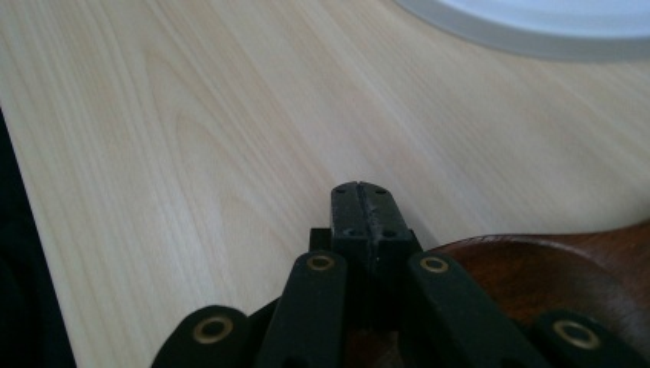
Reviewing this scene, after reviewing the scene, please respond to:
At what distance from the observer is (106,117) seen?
14.5 centimetres

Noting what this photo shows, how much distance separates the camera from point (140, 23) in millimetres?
161

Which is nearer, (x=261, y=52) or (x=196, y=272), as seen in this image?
(x=196, y=272)

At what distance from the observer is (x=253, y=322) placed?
0.198 ft

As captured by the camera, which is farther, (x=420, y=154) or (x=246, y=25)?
(x=246, y=25)

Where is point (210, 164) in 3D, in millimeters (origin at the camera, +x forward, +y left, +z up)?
(131, 45, 7)

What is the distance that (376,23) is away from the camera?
144 millimetres

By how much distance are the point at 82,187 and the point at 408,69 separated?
14.1cm

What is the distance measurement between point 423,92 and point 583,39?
0.06 m

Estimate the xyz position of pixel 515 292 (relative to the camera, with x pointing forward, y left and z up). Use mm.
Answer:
(83, -48, -27)

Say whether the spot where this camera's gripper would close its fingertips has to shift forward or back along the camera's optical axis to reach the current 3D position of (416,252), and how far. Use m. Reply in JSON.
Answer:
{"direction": "back", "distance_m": 0.037}

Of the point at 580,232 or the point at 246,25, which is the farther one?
the point at 246,25

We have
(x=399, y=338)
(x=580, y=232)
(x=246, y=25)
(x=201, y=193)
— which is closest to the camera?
(x=399, y=338)

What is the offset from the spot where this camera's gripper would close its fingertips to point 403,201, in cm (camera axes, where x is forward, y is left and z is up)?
(0.5, -1.9, 0.0)

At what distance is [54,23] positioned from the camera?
0.554ft

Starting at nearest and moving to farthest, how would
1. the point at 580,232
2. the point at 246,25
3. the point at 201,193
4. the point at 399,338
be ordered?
the point at 399,338, the point at 580,232, the point at 201,193, the point at 246,25

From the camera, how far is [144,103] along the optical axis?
0.14m

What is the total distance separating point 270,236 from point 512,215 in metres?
0.08

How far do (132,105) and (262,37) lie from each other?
0.212ft

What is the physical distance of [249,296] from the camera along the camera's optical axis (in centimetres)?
11.3

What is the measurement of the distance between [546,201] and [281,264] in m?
0.09

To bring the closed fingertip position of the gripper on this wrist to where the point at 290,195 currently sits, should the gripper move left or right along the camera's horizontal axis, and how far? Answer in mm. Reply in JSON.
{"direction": "left", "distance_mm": 21}

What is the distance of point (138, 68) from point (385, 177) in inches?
4.83

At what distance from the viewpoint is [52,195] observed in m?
0.14

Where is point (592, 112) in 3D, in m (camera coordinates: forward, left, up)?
(0.120, -0.097, 0.026)

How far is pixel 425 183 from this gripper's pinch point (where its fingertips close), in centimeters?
2.9

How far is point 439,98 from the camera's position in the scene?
0.13 m
